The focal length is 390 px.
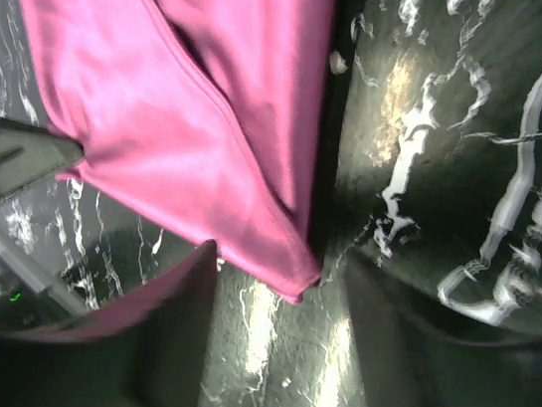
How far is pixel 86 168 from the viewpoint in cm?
26.5

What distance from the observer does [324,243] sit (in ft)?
0.558

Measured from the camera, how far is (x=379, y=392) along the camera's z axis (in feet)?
0.317

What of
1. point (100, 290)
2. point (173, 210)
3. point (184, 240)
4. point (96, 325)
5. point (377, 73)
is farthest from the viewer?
point (100, 290)

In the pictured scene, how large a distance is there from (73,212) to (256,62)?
24.7 centimetres

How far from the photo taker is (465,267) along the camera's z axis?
134mm

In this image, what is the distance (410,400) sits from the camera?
0.239ft

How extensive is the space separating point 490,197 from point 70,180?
30.3 cm

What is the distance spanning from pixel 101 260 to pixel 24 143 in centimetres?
11.1

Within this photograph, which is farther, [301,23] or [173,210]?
[173,210]

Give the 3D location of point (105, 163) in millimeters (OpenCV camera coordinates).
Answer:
(-105, -25, 249)

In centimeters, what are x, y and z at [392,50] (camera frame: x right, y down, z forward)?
(4.1, -5.2, 12.9)

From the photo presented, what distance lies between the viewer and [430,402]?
0.206 feet

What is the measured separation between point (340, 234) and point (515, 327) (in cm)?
7.0

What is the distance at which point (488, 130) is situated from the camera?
11.8 centimetres

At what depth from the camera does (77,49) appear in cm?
23.2

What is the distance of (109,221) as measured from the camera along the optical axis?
0.292m

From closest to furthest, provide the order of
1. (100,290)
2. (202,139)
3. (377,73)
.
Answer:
(377,73), (202,139), (100,290)

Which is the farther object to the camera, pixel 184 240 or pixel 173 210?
pixel 184 240

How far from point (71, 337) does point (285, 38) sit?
0.113 metres

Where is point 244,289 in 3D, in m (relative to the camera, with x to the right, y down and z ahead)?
(-0.015, 0.047, 0.214)

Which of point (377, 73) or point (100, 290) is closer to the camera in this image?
point (377, 73)

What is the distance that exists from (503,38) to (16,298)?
530 mm
